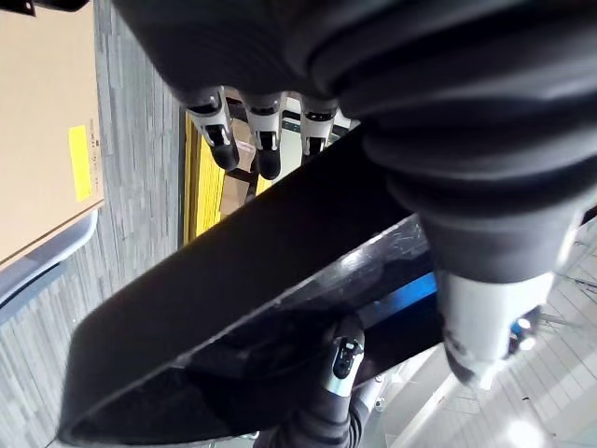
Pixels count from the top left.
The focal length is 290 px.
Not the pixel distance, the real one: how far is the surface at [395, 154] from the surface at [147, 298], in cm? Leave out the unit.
9.7
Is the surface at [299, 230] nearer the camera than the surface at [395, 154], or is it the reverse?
surface at [395, 154]
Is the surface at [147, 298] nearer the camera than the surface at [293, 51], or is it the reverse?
surface at [293, 51]
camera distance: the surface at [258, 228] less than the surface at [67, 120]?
Yes.
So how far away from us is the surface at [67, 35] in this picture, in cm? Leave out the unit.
32.7
